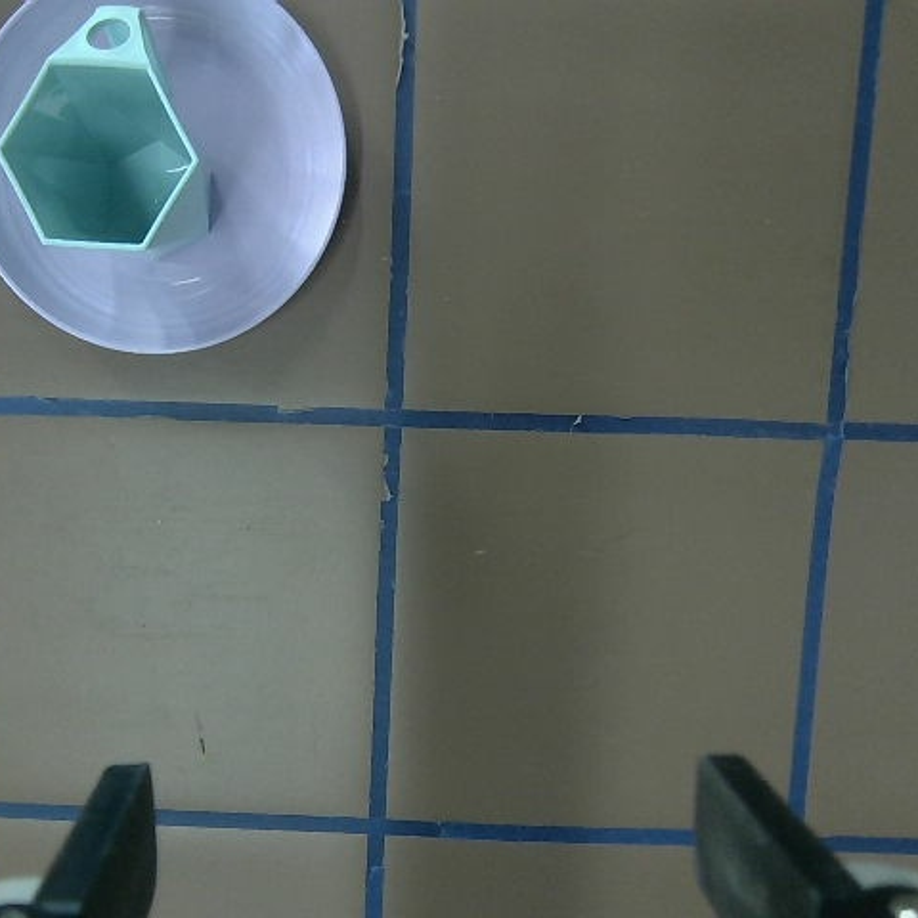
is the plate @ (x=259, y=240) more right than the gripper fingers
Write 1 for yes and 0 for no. 0
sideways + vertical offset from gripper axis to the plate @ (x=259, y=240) left 6.4 cm / up 14.1 cm
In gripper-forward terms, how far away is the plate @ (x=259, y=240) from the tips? ~34.0 cm
